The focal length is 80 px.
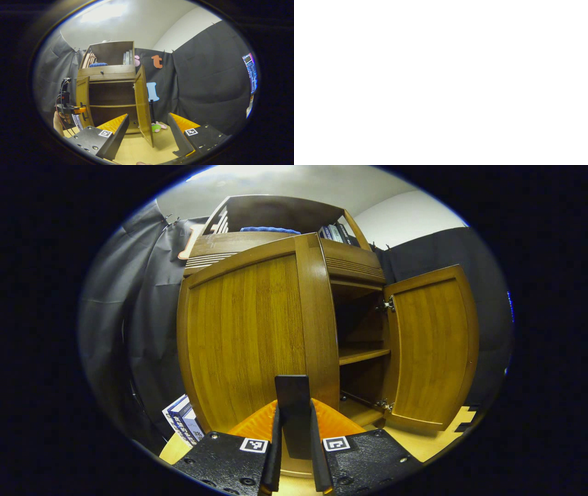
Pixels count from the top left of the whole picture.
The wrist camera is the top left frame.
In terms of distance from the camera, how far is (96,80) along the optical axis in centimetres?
49.7

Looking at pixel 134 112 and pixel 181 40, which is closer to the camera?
pixel 134 112

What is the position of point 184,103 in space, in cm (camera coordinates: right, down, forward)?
(53.0, 32.2, 93.5)

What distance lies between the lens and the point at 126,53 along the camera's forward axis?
2.519ft

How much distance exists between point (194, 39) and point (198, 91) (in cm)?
94.2

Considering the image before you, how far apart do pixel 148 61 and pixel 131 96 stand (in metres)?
0.661

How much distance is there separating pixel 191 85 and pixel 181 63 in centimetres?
47.4

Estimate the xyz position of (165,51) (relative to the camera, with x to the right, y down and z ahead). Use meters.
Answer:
(0.457, -0.941, 1.626)

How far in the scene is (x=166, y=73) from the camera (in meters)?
1.124

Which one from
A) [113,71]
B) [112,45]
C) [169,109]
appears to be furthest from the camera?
[169,109]

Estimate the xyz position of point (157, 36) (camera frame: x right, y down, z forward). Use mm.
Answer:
(350, -1956, 2090)

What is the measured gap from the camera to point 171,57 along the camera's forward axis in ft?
4.303

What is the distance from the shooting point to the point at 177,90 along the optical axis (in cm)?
106.3

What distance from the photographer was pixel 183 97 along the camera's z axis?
3.158ft

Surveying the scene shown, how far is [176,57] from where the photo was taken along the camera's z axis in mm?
1206

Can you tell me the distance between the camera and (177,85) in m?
1.096

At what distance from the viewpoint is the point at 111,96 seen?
0.825 metres

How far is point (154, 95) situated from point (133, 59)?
564mm

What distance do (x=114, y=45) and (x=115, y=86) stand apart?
570 millimetres

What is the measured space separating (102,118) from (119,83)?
0.593 metres

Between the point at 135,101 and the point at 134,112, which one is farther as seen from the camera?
the point at 134,112

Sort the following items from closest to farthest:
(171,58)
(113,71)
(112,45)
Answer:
1. (113,71)
2. (112,45)
3. (171,58)

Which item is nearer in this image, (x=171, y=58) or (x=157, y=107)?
(x=157, y=107)
